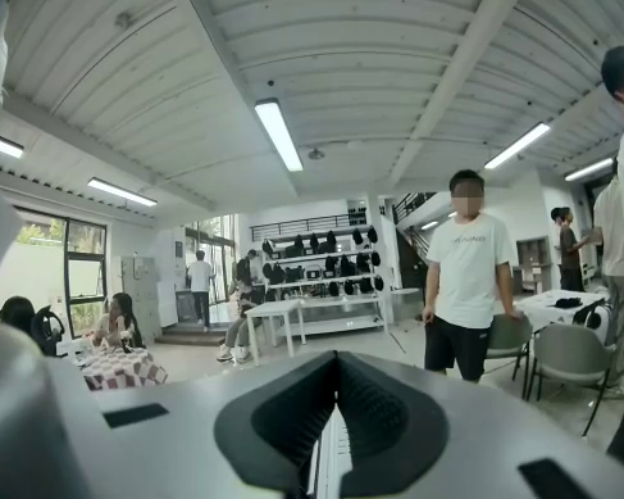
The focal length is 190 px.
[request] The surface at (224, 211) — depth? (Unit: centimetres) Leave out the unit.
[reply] 409.4
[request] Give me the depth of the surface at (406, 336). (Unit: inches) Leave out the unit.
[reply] 103.6
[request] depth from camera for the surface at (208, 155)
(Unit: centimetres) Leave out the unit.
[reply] 249.9
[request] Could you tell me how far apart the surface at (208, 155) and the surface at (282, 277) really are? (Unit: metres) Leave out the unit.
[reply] 2.263
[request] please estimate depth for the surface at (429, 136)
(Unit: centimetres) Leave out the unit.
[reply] 224.2
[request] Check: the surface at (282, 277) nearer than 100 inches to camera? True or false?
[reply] false
